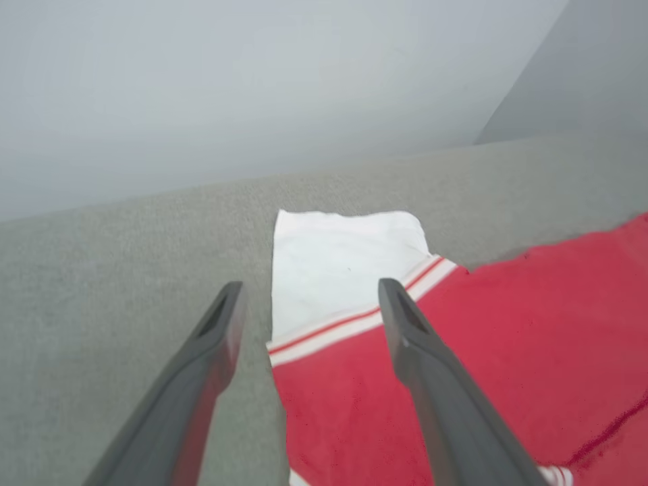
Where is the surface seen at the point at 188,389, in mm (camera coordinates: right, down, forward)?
(-28, 30, 67)

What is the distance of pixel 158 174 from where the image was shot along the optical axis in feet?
1.475

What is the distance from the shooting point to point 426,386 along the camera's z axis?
6.9 centimetres

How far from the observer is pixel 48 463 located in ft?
0.613

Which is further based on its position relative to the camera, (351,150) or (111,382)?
(351,150)

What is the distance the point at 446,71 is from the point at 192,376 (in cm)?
54.9

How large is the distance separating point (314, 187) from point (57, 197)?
0.356 m

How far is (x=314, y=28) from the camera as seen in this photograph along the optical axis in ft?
1.161

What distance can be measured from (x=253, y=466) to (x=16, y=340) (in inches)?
7.39

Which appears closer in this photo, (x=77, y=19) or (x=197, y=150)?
(x=77, y=19)

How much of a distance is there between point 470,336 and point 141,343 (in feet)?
0.815

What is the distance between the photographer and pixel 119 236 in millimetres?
278

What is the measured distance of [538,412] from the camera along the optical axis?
0.773ft

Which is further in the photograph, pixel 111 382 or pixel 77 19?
pixel 77 19

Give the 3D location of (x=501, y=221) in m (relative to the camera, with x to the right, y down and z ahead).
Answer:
(0.179, -0.022, 0.333)

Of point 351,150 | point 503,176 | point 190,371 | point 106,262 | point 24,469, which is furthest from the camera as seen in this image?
point 351,150

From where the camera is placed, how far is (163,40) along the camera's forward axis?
1.030 ft

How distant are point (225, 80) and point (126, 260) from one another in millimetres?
234

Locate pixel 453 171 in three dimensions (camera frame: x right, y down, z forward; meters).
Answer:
(0.147, -0.082, 0.372)

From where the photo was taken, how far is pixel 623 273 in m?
0.314

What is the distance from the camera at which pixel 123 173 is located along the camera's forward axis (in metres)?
0.428

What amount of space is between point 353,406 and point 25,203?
0.475 m

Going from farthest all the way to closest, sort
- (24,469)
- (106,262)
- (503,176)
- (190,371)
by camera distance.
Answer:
(503,176), (106,262), (24,469), (190,371)
